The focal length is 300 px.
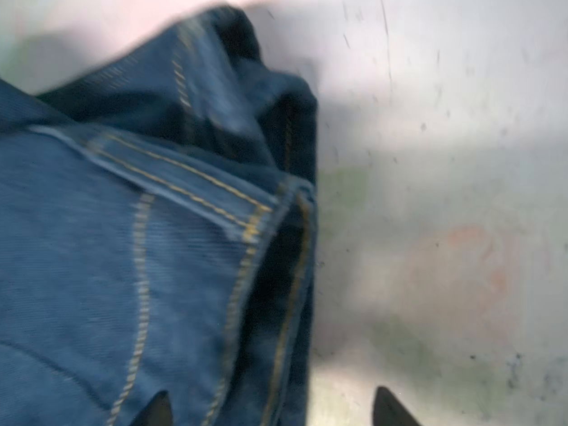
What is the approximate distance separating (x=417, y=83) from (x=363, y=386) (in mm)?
122

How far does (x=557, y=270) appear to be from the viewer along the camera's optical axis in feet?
0.378

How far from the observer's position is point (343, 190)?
0.457 feet

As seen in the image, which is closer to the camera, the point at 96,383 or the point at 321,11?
the point at 96,383

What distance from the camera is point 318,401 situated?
0.430 ft

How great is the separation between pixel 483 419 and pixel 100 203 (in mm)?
152

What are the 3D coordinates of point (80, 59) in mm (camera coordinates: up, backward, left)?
(92, -194, 132)

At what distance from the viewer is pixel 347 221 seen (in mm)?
137

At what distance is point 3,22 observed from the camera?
22.1cm

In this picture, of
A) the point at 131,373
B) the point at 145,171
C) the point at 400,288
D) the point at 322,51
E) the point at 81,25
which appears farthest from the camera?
the point at 81,25

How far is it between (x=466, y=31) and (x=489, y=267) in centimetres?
8.9

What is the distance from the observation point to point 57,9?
20.5cm

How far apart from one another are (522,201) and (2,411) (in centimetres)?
24.3

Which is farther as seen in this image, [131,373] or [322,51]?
[322,51]

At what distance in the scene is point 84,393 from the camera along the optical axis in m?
0.119

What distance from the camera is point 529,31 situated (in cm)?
12.7

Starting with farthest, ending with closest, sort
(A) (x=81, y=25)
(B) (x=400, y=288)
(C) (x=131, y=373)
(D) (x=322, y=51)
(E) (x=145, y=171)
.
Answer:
(A) (x=81, y=25)
(D) (x=322, y=51)
(B) (x=400, y=288)
(C) (x=131, y=373)
(E) (x=145, y=171)

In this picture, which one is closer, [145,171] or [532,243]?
[145,171]

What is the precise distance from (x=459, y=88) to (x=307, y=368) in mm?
126

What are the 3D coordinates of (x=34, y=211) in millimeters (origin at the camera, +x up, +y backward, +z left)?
(0, -99, 85)

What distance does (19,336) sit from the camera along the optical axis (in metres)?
0.121

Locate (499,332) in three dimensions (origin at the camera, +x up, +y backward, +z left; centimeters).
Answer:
(-4.2, -11.7, -8.0)

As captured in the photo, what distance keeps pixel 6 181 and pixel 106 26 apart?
13.5cm
